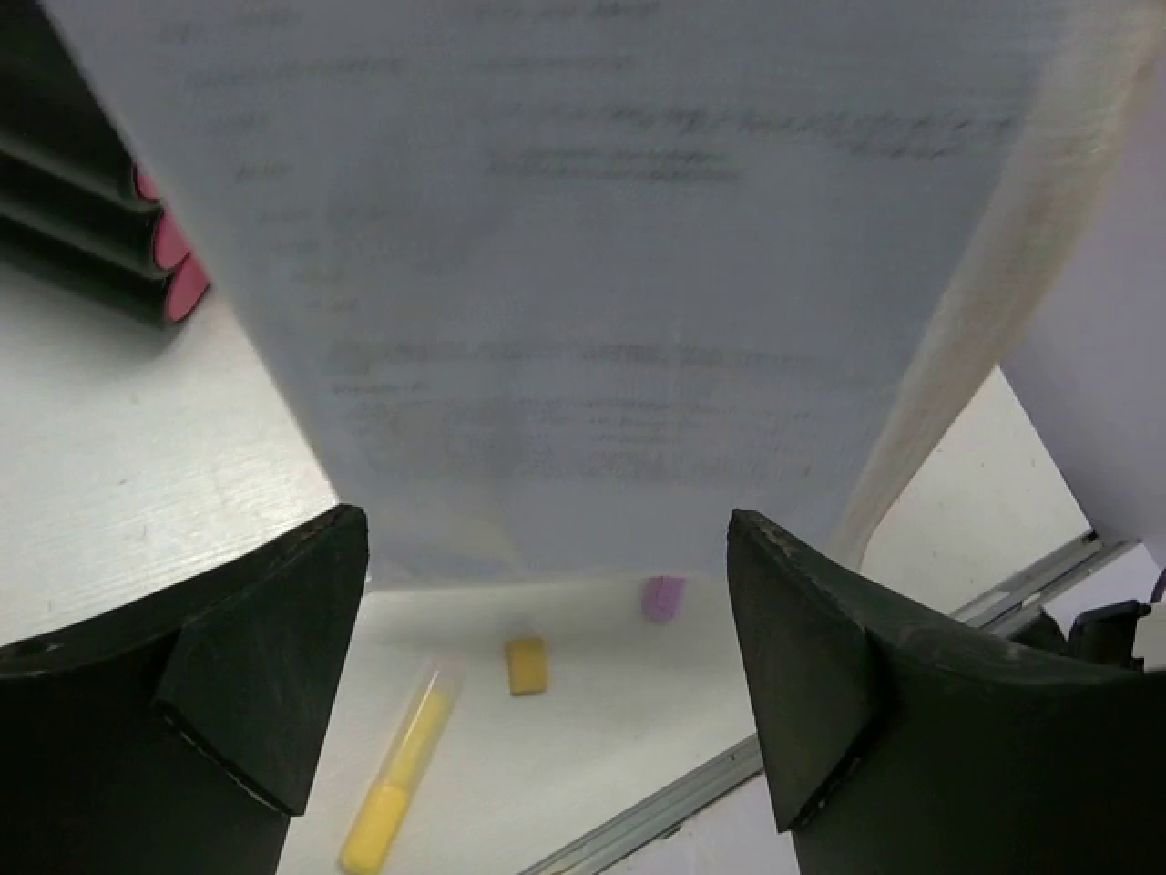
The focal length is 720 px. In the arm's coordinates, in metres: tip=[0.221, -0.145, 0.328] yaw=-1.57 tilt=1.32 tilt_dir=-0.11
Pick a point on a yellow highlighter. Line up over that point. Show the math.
Yellow highlighter: at (390, 793)
Going straight down, the gripper lands at: (350, 675)
Offset right in the image ≈ 0.028 m
Offset up in the image ≈ -0.063 m
Image right, in the arm's axes = (cos(yaw), sin(yaw)) = (cos(-1.57), sin(-1.57)) = (0.001, -1.000)
Image up, in the arm's axes = (-sin(yaw), cos(yaw)) = (1.000, 0.001)
Move = offset right × image right + offset up × image up = 0.028 × (0.001, -1.000) + (-0.063) × (1.000, 0.001) = (-0.063, -0.028) m
Target = tip + move = (0.221, -0.145) + (-0.063, -0.028) = (0.158, -0.173) m
Distance to move = √((-0.063)² + (-0.028)²) = 0.069 m
Lined up before the move (within 0.02 m)? 0.069 ≥ 0.02, so no
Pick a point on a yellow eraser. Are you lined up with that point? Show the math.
Yellow eraser: at (529, 651)
Going straight down, the gripper lands at: (350, 675)
Offset right in the image ≈ 0.107 m
Offset up in the image ≈ 0.019 m
Image right, in the arm's axes = (cos(yaw), sin(yaw)) = (cos(-1.57), sin(-1.57)) = (0.001, -1.000)
Image up, in the arm's axes = (-sin(yaw), cos(yaw)) = (1.000, 0.001)
Move = offset right × image right + offset up × image up = 0.107 × (0.001, -1.000) + 0.019 × (1.000, 0.001) = (0.019, -0.107) m
Target = tip + move = (0.221, -0.145) + (0.019, -0.107) = (0.240, -0.252) m
Distance to move = √(0.019² + (-0.107)²) = 0.109 m
Lined up (within 0.02 m)? 0.109 ≥ 0.02, so no
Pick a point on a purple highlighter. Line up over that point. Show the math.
Purple highlighter: at (662, 591)
Going straight down, the gripper lands at: (350, 675)
Offset right in the image ≈ 0.202 m
Offset up in the image ≈ 0.065 m
Image right, in the arm's axes = (cos(yaw), sin(yaw)) = (cos(-1.57), sin(-1.57)) = (0.001, -1.000)
Image up, in the arm's axes = (-sin(yaw), cos(yaw)) = (1.000, 0.001)
Move = offset right × image right + offset up × image up = 0.202 × (0.001, -1.000) + 0.065 × (1.000, 0.001) = (0.065, -0.202) m
Target = tip + move = (0.221, -0.145) + (0.065, -0.202) = (0.286, -0.347) m
Distance to move = √(0.065² + (-0.202)²) = 0.212 m
Lined up before the move (within 0.02 m)? 0.212 ≥ 0.02, so no
